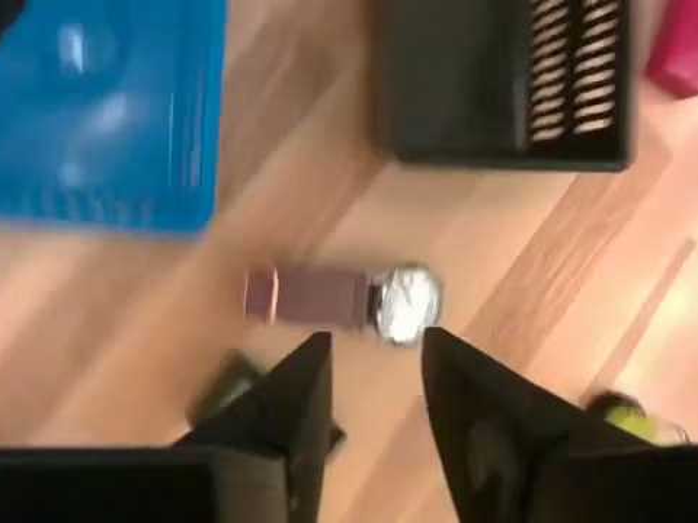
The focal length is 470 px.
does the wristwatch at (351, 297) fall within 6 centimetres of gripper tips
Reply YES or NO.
NO.
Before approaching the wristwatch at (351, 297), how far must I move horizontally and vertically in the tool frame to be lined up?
Left by 0.5 centimetres, down by 2.9 centimetres.
